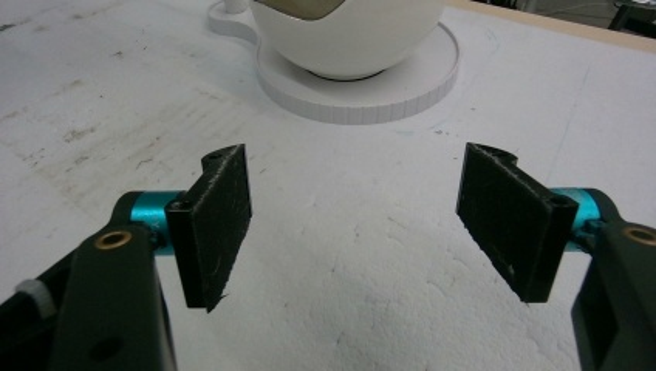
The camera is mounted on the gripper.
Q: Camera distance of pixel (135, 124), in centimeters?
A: approx. 24.7 cm
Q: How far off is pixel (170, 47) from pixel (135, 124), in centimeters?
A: approx. 11.4 cm
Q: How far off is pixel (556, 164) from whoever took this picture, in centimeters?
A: approx. 20.3 cm
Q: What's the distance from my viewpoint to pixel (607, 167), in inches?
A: approx. 7.8 in
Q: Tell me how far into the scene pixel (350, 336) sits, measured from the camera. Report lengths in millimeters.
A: approx. 146 mm
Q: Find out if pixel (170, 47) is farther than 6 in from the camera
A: yes
